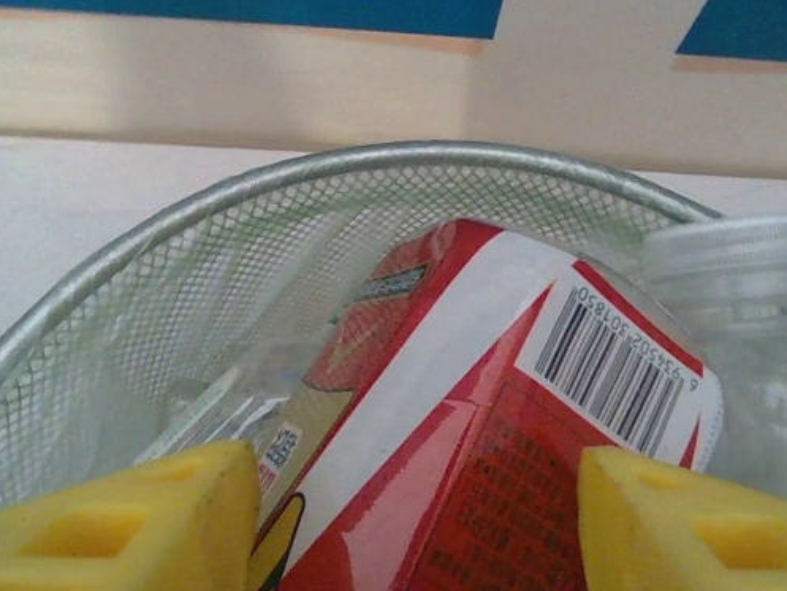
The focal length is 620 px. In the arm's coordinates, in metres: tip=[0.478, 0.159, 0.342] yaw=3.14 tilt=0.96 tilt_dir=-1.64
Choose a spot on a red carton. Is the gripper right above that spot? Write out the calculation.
Red carton: at (491, 491)
Going straight down, the gripper lands at: (417, 474)
Gap right in the picture ≈ 0.010 m
Gap up in the picture ≈ -0.003 m
Picture right, in the arm's axes = (cos(yaw), sin(yaw)) = (cos(3.14), sin(3.14)) = (-1.000, 0.002)
Picture up, in the arm's axes = (-sin(yaw), cos(yaw)) = (-0.002, -1.000)
Move = gap right × picture right + gap up × picture up = 0.010 × (-1.000, 0.002) + (-0.003) × (-0.002, -1.000) = (-0.010, 0.003) m
New position = tip + move = (0.478, 0.159) + (-0.010, 0.003) = (0.468, 0.162) m
Distance to move = √((-0.010)² + 0.003²) = 0.010 m
Lined up (within 0.02 m)? 0.010 < 0.02, so yes
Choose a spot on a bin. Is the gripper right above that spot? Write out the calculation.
Bin: at (382, 157)
Going straight down, the gripper lands at: (417, 474)
Gap right in the picture ≈ -0.005 m
Gap up in the picture ≈ 0.097 m
Picture right, in the arm's axes = (cos(yaw), sin(yaw)) = (cos(3.14), sin(3.14)) = (-1.000, 0.002)
Picture up, in the arm's axes = (-sin(yaw), cos(yaw)) = (-0.002, -1.000)
Move = gap right × picture right + gap up × picture up = -0.005 × (-1.000, 0.002) + 0.097 × (-0.002, -1.000) = (0.005, -0.097) m
New position = tip + move = (0.478, 0.159) + (0.005, -0.097) = (0.483, 0.062) m
Distance to move = √(0.005² + (-0.097)²) = 0.097 m
Lined up (within 0.02 m)? 0.097 ≥ 0.02, so no
